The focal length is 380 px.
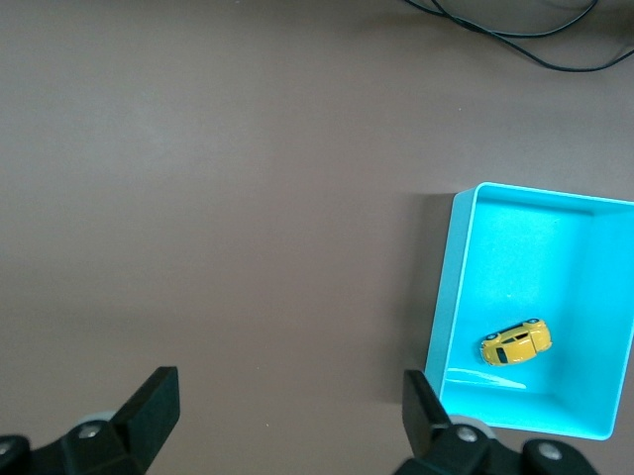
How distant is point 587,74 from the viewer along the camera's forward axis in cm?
57.4

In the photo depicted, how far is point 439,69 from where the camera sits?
1.877 ft

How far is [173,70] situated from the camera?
569 mm

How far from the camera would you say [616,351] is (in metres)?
0.502

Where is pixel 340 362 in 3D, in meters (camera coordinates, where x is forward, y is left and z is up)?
(0.605, -0.033, -0.196)

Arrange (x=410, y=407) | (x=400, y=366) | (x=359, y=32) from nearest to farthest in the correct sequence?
(x=410, y=407) → (x=359, y=32) → (x=400, y=366)

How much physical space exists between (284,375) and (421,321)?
0.232 meters

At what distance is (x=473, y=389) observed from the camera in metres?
0.599

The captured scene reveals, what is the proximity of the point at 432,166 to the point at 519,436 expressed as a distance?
46.0cm

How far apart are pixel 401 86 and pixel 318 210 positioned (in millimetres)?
224

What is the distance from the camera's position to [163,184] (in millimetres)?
582

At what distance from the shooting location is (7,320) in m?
0.596

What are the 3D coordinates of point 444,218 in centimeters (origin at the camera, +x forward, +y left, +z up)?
(58.9, -19.2, 3.2)

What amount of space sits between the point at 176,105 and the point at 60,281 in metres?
0.328

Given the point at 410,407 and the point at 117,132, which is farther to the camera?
the point at 117,132

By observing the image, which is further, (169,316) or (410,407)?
(169,316)

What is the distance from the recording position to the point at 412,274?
23.43 inches

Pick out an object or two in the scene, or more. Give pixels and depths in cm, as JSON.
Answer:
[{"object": "yellow beetle car", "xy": [515, 341], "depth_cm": 56.8}]
